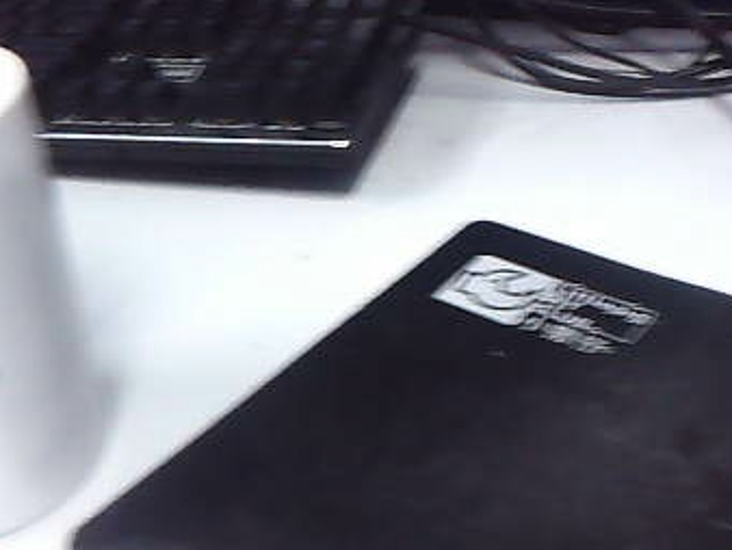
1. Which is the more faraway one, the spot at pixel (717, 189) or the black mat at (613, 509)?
The spot at pixel (717, 189).
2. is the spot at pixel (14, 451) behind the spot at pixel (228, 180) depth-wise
No.
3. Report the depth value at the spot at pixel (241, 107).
About 41.9 centimetres.
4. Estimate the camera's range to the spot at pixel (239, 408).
About 32.1 centimetres.
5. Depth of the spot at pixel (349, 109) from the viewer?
About 41.7 centimetres.
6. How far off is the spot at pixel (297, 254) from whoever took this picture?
About 39.4 centimetres.
